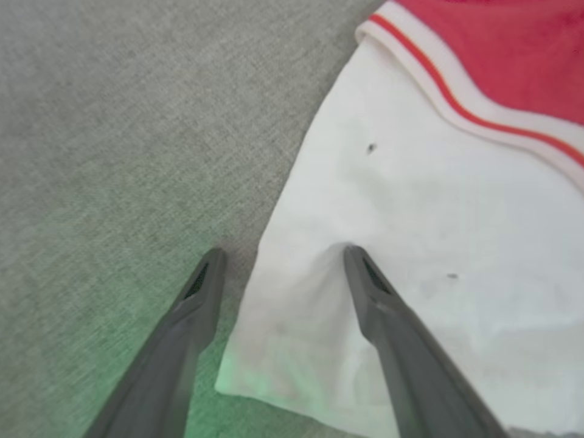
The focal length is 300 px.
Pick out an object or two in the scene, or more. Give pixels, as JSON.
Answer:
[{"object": "white sleeve", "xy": [448, 244]}]

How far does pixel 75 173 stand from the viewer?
0.111 metres

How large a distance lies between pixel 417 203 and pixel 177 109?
0.316 ft

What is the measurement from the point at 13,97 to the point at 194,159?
3.00 inches

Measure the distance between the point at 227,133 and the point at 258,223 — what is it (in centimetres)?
3.7

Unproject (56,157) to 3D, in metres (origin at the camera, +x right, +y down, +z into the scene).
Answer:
(-0.090, -0.023, 0.111)

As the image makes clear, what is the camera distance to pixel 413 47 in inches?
4.38

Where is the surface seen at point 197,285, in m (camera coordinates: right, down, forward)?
(-0.028, 0.019, 0.088)

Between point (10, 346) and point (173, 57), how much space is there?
124 mm

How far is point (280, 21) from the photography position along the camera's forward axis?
122 mm

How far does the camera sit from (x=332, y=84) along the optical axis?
0.393ft

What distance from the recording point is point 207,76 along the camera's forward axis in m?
0.118

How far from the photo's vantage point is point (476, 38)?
0.117m

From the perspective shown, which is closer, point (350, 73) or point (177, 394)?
point (177, 394)

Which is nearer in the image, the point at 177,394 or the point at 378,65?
the point at 177,394

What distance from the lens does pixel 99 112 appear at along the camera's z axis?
4.47 inches

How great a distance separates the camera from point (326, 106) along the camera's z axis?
115 mm
